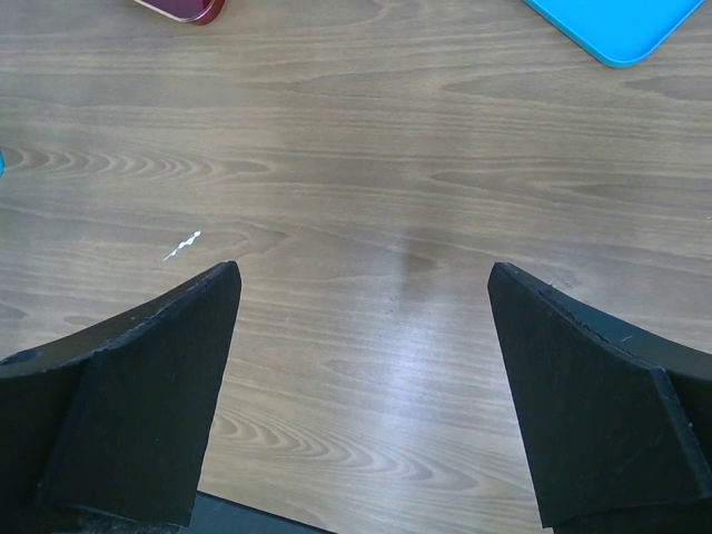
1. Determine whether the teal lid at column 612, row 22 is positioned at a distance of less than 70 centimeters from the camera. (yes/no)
yes
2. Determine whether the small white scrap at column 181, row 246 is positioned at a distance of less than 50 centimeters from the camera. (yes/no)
yes
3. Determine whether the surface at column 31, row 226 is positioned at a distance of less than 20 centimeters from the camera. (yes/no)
no
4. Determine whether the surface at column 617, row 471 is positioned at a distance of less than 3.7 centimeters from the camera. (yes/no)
no
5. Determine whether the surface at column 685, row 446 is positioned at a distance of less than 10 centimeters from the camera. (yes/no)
yes
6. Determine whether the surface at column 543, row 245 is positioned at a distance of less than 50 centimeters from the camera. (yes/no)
yes
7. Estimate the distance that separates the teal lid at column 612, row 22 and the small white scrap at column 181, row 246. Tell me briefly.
Around 39.6 centimeters.
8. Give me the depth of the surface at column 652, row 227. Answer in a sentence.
The camera is 31.4 centimeters from the surface at column 652, row 227.
